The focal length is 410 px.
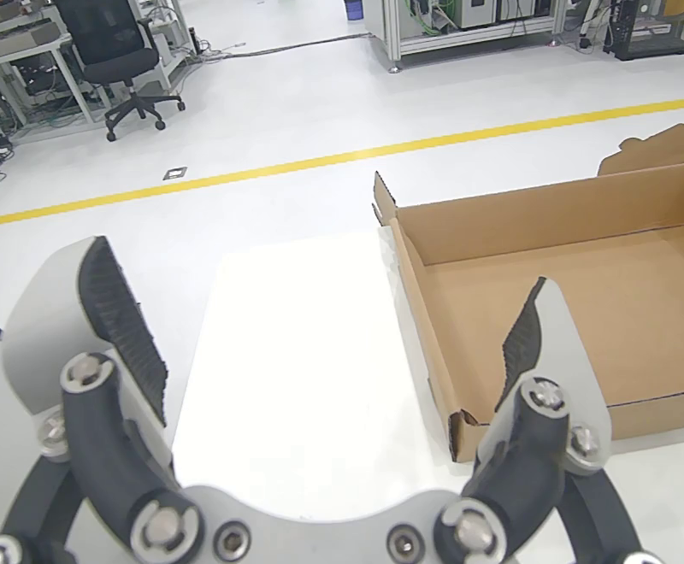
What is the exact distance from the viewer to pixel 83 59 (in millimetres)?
2638

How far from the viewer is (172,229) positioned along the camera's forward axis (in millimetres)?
1867

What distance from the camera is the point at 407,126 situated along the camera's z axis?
7.528 ft

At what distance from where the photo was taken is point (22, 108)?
3.379 m

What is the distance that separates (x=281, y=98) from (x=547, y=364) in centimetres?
310.8

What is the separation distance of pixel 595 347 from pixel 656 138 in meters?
0.298

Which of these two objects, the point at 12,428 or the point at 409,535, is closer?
the point at 409,535

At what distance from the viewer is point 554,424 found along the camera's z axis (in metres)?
0.078

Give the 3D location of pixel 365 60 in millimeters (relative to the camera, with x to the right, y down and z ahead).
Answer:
(190, -1758, 3142)

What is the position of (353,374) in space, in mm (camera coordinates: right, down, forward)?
(10, 79, 358)

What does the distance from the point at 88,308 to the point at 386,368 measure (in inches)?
11.68

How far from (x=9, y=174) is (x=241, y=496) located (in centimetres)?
336.4

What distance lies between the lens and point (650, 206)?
42.1 centimetres

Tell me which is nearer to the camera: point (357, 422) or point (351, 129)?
point (357, 422)

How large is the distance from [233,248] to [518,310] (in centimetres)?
146.9

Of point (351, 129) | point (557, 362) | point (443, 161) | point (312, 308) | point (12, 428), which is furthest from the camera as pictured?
point (351, 129)

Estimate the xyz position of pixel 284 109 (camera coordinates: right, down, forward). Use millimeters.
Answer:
(-393, -1179, 2716)

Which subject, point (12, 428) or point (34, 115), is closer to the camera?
point (12, 428)

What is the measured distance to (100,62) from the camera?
267.1cm

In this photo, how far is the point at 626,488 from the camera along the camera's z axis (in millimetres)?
264

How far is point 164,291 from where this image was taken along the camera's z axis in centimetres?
156.5

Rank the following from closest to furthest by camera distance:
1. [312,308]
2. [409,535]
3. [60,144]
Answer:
[409,535] → [312,308] → [60,144]

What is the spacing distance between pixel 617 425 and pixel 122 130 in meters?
3.465
